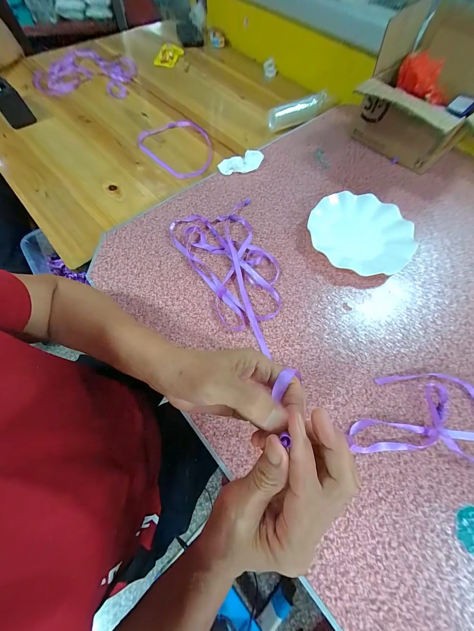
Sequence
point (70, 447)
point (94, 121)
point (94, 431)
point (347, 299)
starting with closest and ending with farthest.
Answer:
1. point (70, 447)
2. point (94, 431)
3. point (347, 299)
4. point (94, 121)

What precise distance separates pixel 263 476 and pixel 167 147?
71.6 centimetres

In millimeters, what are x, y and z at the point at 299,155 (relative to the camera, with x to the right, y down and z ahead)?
(143, -366, 505)

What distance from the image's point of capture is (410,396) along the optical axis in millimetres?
308

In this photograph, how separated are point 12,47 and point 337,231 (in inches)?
47.47

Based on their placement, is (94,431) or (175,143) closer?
(94,431)

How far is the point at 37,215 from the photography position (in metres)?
0.474

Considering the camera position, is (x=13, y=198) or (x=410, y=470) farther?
(x=13, y=198)

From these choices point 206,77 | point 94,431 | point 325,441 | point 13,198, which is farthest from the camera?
point 13,198

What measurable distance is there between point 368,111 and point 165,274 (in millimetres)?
537

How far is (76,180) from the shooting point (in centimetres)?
52.2

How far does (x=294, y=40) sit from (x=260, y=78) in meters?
0.118

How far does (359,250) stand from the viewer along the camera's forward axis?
1.283ft

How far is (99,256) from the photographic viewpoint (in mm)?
396

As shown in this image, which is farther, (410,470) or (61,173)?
(61,173)

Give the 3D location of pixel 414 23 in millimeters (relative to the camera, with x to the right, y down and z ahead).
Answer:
(318, -523, 396)

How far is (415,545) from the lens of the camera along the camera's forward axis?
24.8cm

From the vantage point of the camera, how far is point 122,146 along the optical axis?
0.565 meters

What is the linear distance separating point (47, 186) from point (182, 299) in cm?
45.9

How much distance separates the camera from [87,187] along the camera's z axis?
51.4cm

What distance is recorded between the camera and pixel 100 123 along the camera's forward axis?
1.960ft

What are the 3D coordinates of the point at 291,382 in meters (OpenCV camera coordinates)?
(0.046, 0.056, 0.186)

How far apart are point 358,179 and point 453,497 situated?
1.774 feet
